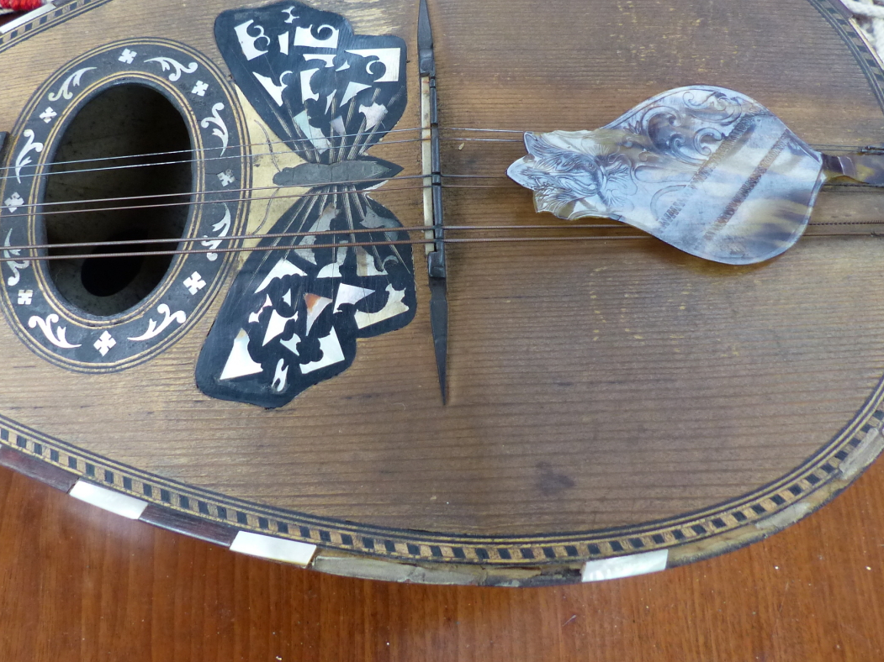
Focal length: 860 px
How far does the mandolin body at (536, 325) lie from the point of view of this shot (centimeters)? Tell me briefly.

Seen from the camera, the mandolin body at (536, 325) lies at a depth of 18.6 centimeters.

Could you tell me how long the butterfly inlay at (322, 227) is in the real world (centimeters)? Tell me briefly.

The longest visible dimension of the butterfly inlay at (322, 227) is 8.9 centimeters.

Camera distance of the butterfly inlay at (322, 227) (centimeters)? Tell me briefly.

From the lens, the butterfly inlay at (322, 227) is about 19.6 centimeters away.

